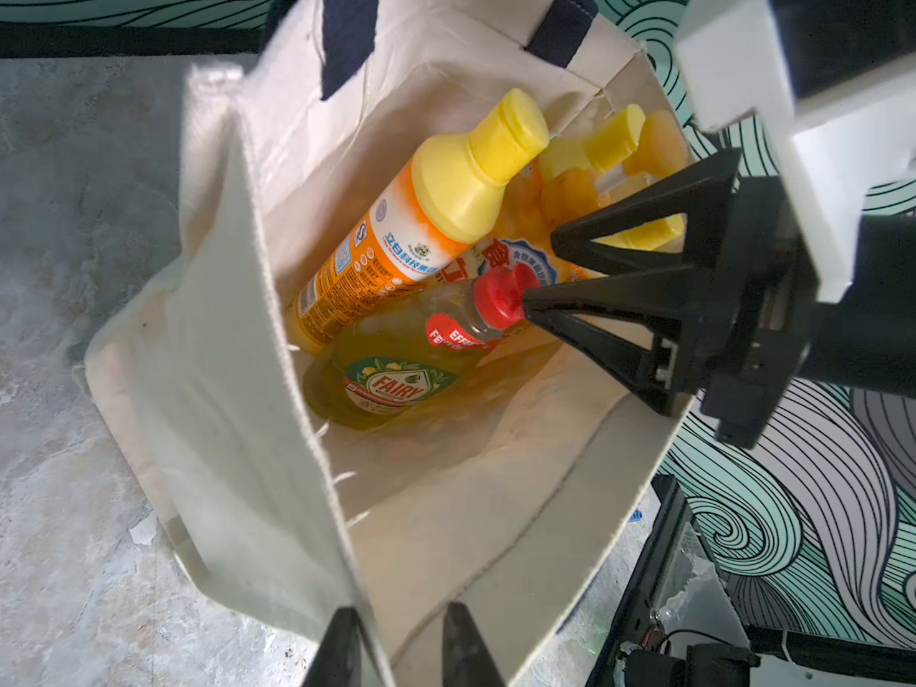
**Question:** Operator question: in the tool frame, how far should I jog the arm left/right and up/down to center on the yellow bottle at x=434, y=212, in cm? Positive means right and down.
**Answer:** (1.8, -6.3)

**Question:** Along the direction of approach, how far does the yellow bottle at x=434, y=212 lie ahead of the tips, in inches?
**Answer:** 6.5

